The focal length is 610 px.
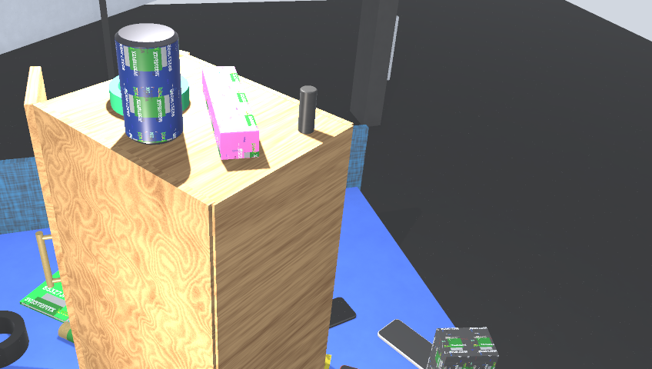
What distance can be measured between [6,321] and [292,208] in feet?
2.736

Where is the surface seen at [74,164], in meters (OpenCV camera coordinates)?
(-0.309, -0.024, 0.746)

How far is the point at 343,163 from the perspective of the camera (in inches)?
31.14

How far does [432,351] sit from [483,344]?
0.100 metres

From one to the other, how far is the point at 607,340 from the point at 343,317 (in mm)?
1397

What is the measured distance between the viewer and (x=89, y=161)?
71.7cm

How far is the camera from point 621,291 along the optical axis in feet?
8.254

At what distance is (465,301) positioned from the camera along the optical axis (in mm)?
2389

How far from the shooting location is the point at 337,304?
1.397 meters

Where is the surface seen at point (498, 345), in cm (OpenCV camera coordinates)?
(62.9, 58.7, 221.0)

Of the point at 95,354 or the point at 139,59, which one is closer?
the point at 139,59

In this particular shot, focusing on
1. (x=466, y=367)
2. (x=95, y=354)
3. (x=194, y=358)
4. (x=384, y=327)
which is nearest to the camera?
(x=194, y=358)

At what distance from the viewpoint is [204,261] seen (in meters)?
0.650

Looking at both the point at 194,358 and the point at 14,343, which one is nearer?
the point at 194,358

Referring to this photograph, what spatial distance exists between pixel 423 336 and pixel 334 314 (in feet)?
0.670

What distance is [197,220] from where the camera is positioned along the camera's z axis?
24.63 inches

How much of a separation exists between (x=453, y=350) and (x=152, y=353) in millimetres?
538

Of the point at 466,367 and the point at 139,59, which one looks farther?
the point at 466,367

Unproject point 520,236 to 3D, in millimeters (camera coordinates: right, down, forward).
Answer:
(893, 238, 2781)

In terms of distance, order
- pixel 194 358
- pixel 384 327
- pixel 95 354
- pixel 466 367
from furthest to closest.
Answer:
1. pixel 384 327
2. pixel 466 367
3. pixel 95 354
4. pixel 194 358

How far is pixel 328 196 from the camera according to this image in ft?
2.606

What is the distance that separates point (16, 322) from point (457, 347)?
34.35 inches

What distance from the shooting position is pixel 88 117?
73.5cm
